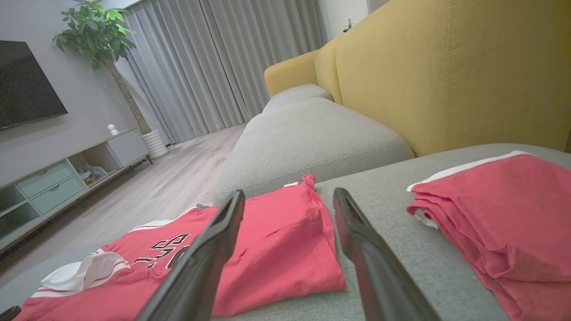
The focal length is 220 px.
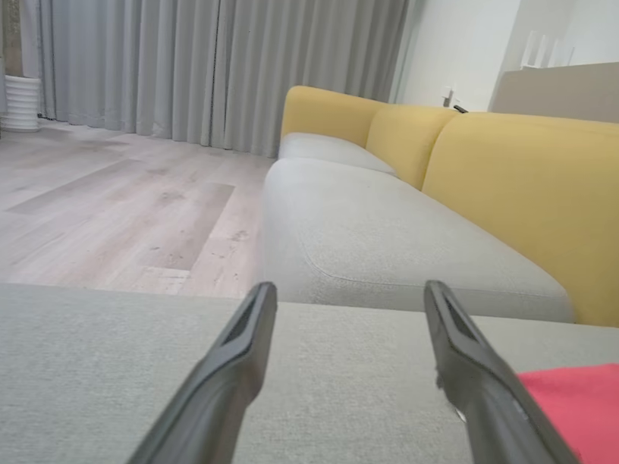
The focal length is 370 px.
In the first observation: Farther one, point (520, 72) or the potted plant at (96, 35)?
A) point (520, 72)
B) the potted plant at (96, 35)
B
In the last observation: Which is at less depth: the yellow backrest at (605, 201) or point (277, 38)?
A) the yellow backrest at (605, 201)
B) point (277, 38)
A
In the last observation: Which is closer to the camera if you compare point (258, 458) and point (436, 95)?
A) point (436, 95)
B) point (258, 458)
B
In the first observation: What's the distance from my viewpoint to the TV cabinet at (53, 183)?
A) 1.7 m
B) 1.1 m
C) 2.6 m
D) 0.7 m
A
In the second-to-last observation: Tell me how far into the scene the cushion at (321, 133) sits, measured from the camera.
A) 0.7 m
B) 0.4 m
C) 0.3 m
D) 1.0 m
A
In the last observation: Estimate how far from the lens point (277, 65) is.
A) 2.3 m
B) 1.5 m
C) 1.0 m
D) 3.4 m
D
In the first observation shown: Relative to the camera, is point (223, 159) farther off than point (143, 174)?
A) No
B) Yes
A
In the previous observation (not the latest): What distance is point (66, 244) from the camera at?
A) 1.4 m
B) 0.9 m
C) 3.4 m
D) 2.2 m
A
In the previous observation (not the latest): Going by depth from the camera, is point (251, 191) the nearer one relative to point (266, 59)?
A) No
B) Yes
B
